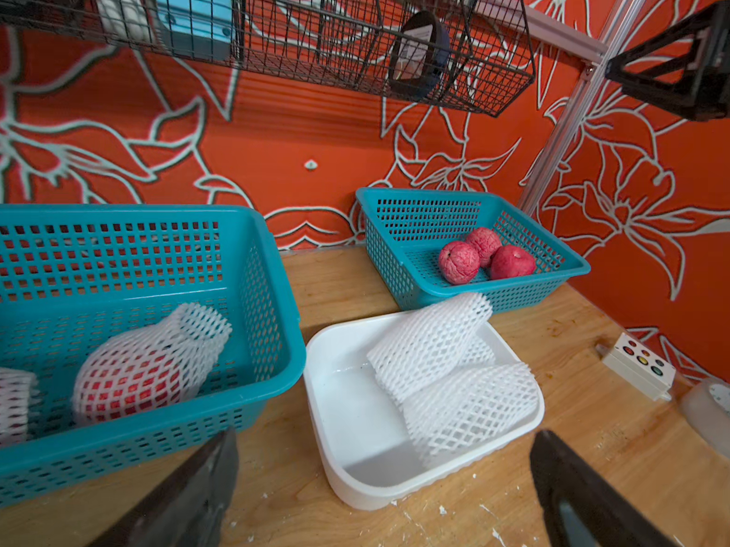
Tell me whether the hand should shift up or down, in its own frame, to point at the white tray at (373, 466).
down
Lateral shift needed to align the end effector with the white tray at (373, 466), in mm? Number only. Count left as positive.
+13
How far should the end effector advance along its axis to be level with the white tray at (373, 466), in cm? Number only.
12.5
